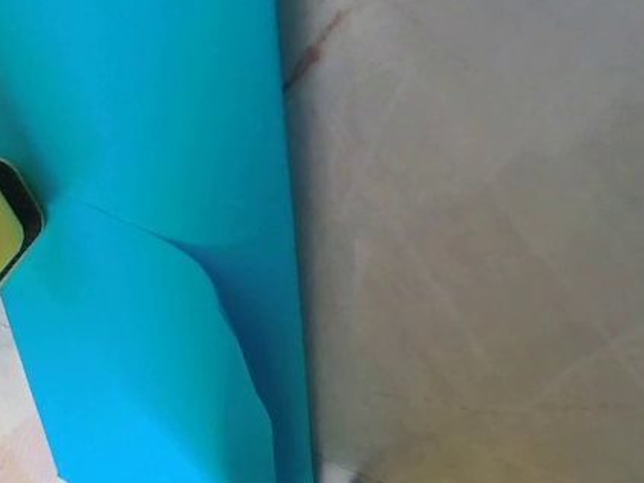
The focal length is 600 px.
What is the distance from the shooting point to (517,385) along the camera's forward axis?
0.220ft

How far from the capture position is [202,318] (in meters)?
0.092

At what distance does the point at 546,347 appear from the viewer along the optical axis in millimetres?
63

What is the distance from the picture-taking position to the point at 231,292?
8.6cm

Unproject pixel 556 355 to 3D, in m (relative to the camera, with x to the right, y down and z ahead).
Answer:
(0.024, 0.012, 0.063)

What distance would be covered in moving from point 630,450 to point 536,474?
11 millimetres

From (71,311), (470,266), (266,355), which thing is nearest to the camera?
(470,266)

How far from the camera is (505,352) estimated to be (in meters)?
0.066

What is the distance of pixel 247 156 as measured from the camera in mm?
75

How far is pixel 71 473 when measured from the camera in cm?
15.4

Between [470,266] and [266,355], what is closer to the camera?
[470,266]

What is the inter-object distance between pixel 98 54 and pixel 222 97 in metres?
0.023

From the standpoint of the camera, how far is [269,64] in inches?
2.68

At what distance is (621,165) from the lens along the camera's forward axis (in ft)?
0.176

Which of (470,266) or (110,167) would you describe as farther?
(110,167)

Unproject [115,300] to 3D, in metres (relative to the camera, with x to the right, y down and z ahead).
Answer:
(-0.037, 0.011, 0.105)

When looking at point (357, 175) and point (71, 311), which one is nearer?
point (357, 175)

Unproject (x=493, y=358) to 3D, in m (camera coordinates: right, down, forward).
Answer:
(0.019, 0.013, 0.067)

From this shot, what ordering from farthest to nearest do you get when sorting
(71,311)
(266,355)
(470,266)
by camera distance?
1. (71,311)
2. (266,355)
3. (470,266)

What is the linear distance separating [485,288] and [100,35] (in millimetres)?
61

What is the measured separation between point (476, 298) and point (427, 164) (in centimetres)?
1.5

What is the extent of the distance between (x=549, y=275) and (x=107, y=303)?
0.255 ft

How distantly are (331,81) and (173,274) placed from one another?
0.137 feet
